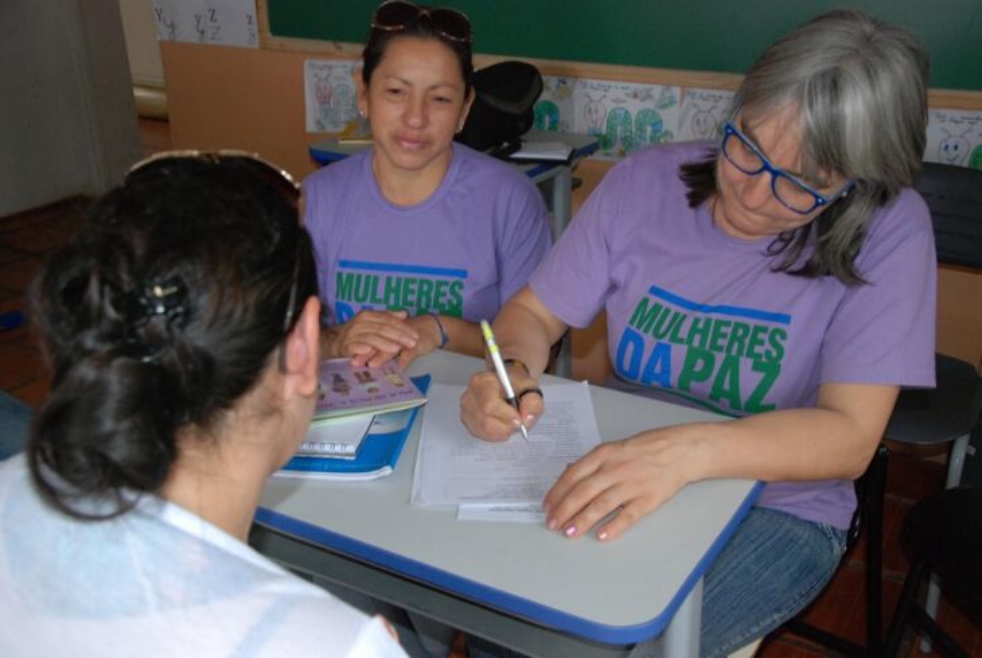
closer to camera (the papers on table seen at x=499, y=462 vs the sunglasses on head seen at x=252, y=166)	The sunglasses on head.
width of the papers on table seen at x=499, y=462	0.2 m.
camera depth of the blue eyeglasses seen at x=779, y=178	1.5 m.
